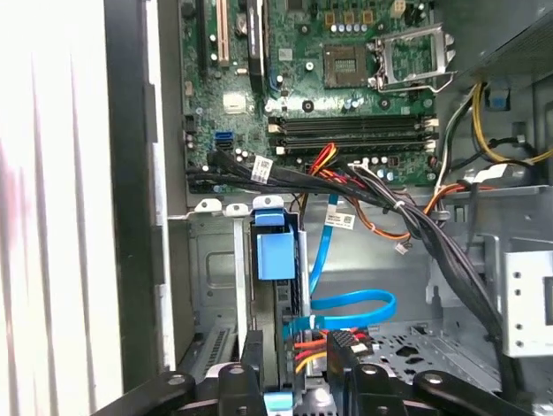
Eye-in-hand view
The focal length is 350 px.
- more distant of the surface at x=458, y=14 / the surface at x=500, y=165: The surface at x=458, y=14.
- the surface at x=313, y=260 distance from lens: 0.358 m.
- line length the surface at x=221, y=281 to the surface at x=458, y=14: 0.329 m.
- the surface at x=207, y=402 observed depth: 0.097 m.
- camera depth of the surface at x=221, y=281: 0.351 m.
- the surface at x=253, y=81 camera range: 0.288 m.
